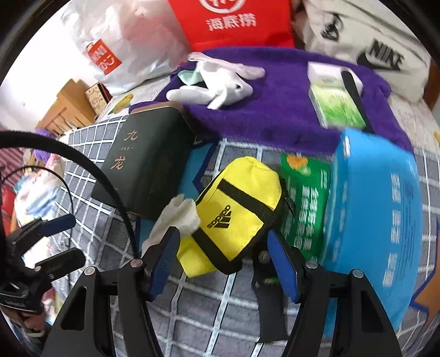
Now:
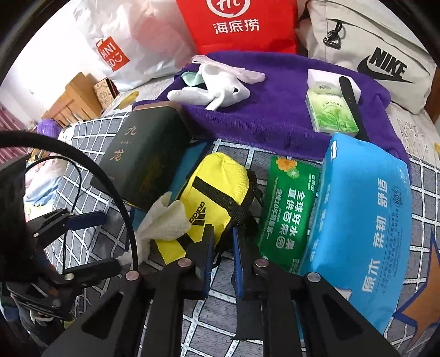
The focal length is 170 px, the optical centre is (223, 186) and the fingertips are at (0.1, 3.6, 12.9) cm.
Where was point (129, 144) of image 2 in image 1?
[131, 150]
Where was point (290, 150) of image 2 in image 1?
[299, 147]
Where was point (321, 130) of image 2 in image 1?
[329, 125]
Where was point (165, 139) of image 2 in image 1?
[169, 142]
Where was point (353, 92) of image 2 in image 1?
[355, 85]
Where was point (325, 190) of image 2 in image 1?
[340, 187]
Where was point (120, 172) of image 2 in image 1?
[124, 180]
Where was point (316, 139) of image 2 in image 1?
[326, 134]
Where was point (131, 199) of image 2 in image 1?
[138, 208]
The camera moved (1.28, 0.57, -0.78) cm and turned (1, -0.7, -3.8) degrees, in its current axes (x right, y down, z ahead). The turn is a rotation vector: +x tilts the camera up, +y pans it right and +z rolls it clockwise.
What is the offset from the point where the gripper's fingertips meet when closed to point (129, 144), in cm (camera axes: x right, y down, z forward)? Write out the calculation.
In image 1: (131, 150)
Lens distortion: too large to triangulate
Depth by eye ~ 15.5 cm
Right of the camera ~ -9.9 cm
Down from the camera ~ -4.5 cm
From the fingertips = (right, down, depth) - fingertips = (-9.9, -4.5, 15.5) - (0.1, 3.6, 12.9) = (-10.0, -8.1, 2.6) cm
Would the fingertips close on that exact spot? no
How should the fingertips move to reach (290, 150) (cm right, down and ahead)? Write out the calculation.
In image 1: (299, 147)
Lens distortion: too large to triangulate
Depth by eye ~ 16.8 cm
Right of the camera ~ 7.1 cm
Down from the camera ~ -3.9 cm
From the fingertips = (right, down, depth) - fingertips = (7.1, -3.9, 16.8) - (0.1, 3.6, 12.9) = (7.0, -7.5, 3.9) cm
Would the fingertips close on that exact spot? no
